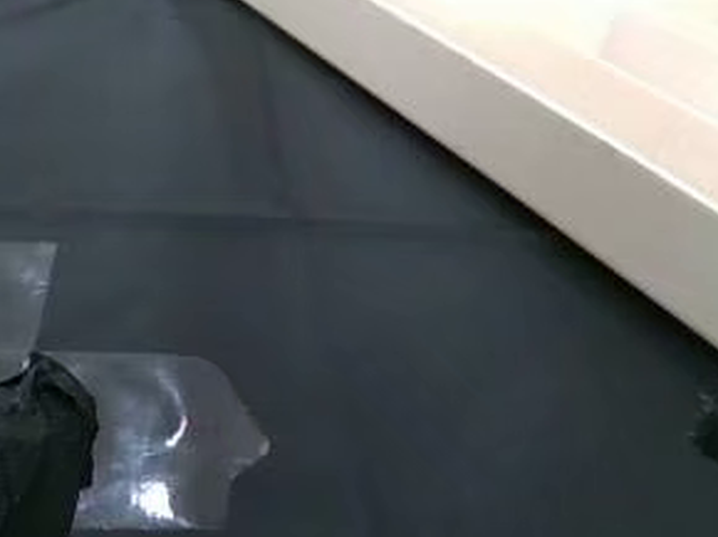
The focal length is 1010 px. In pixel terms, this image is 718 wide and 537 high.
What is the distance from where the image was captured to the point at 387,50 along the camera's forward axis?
380 millimetres

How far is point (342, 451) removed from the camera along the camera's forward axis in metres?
0.229

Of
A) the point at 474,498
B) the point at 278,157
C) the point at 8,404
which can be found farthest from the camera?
the point at 278,157

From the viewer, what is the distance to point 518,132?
327 mm

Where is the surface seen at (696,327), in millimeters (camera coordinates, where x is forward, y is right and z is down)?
(278, 93, 17)

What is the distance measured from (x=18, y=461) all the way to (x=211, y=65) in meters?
0.338

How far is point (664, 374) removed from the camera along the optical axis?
0.266 metres

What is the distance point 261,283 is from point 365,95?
0.456 feet

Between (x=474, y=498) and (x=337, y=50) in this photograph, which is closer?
(x=474, y=498)

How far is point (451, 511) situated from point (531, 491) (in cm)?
2.0

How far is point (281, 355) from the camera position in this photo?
0.256 meters

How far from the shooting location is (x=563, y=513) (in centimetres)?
22.1

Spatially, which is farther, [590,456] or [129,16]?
[129,16]

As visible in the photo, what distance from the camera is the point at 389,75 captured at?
1.255 ft

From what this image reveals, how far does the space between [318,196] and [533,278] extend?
0.074m

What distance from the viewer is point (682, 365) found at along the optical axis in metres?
0.270

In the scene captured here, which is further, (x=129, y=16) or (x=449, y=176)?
(x=129, y=16)

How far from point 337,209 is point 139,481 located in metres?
0.132

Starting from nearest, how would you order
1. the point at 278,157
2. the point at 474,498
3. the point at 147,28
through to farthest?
the point at 474,498 < the point at 278,157 < the point at 147,28

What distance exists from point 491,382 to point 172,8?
26.7cm

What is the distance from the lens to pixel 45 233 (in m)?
0.288

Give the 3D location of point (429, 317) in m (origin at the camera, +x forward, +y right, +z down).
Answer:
(0.277, 0.020, 0.014)

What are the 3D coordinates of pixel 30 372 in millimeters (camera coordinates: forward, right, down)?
(96, -31, 10)
